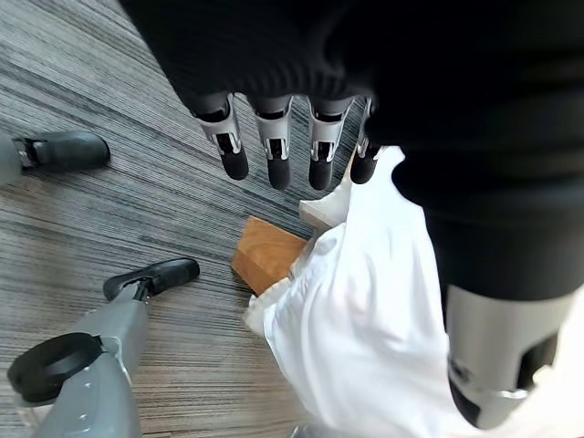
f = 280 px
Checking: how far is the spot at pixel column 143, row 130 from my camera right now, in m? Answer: about 0.574 meters
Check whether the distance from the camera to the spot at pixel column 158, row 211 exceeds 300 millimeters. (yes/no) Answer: yes
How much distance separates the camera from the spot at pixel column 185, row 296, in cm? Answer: about 68.5 centimeters
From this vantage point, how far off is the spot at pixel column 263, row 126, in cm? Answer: about 14.3 centimeters
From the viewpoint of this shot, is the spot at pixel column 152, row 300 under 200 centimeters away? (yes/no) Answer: yes
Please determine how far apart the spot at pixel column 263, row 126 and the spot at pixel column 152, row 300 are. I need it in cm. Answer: about 62.9 centimeters
